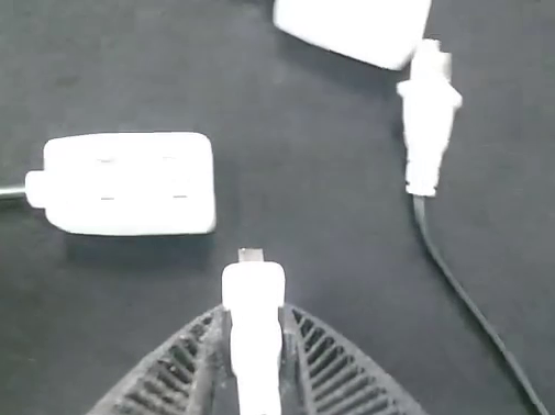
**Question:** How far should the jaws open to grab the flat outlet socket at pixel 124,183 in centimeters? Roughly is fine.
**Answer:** I'd say 3 centimetres.

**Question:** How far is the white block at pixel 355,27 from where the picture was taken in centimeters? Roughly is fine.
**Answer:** Depth: 18 centimetres.

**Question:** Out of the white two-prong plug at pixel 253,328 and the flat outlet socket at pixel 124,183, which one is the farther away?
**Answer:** The flat outlet socket, it's more distant.

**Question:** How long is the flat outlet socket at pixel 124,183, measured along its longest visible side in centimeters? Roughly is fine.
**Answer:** About 6 centimetres, I think.

